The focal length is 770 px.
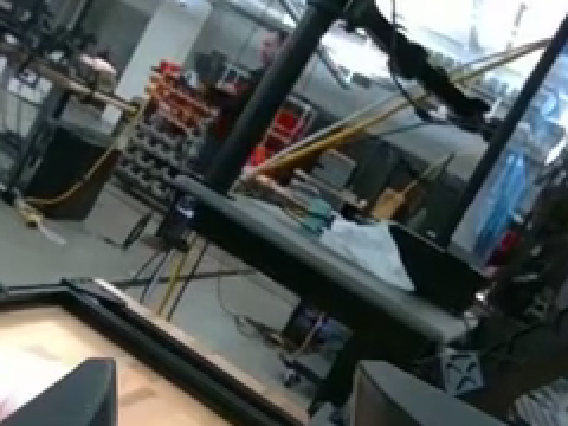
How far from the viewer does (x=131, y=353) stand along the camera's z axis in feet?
2.249

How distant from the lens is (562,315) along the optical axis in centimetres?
64.7

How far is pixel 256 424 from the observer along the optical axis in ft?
2.172

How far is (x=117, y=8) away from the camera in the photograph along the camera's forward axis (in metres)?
4.152

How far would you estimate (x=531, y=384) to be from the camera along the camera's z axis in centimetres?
66.2

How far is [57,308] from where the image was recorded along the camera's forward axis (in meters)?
0.685

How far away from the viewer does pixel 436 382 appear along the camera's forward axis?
0.700m

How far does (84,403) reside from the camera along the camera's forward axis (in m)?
0.084

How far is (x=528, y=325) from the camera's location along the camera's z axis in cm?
67.1
